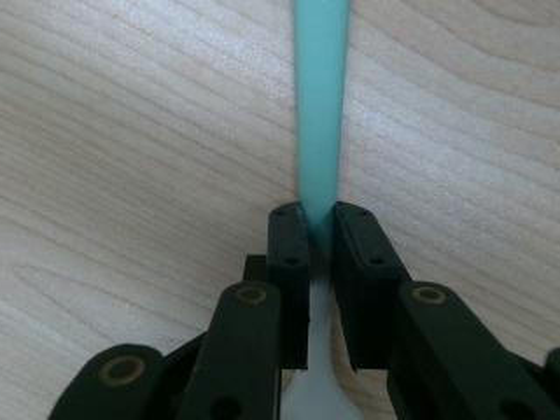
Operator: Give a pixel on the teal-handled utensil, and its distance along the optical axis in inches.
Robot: column 319, row 97, 3.3 inches
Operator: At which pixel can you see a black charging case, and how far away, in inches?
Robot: I can't see the black charging case here.
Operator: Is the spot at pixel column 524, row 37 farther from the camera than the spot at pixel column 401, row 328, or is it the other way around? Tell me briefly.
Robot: Probably the spot at pixel column 524, row 37.
